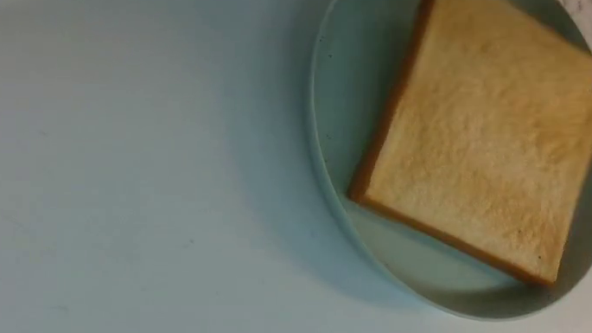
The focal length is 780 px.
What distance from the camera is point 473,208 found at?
0.351 meters

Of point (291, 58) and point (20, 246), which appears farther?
point (291, 58)

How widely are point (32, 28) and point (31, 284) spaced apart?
9.4 centimetres

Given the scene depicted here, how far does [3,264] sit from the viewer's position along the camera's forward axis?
267 mm

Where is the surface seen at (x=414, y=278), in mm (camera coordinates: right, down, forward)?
(53, 50, 343)

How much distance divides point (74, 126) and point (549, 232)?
0.224m

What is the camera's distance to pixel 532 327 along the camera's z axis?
0.390 m

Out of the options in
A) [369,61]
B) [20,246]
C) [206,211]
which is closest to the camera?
[20,246]

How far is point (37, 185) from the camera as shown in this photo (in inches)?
10.99

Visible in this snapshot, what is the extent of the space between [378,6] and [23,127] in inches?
6.73

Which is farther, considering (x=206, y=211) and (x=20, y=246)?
(x=206, y=211)

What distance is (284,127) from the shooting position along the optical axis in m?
0.337

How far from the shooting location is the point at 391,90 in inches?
14.01

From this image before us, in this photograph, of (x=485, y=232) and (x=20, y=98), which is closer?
(x=20, y=98)

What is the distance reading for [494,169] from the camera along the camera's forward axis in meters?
0.361

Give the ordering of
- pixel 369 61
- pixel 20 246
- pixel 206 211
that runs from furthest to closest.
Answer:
pixel 369 61, pixel 206 211, pixel 20 246

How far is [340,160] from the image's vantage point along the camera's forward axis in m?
0.338

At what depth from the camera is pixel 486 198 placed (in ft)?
1.167

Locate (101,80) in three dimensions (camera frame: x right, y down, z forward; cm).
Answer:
(-7.3, -3.2, 30.0)

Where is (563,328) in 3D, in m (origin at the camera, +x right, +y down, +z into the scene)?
(0.140, 0.084, 0.401)

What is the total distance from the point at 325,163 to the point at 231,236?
0.169 feet

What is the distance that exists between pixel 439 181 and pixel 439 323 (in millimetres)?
68
